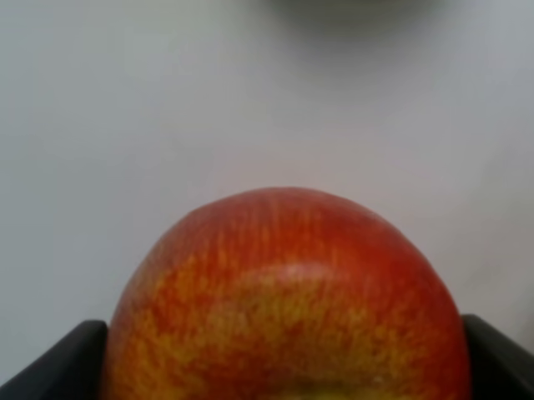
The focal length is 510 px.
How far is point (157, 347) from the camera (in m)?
0.09
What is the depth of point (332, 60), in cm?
14.0
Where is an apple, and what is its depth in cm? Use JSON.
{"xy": [288, 301], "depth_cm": 8.6}
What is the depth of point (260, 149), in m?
0.15
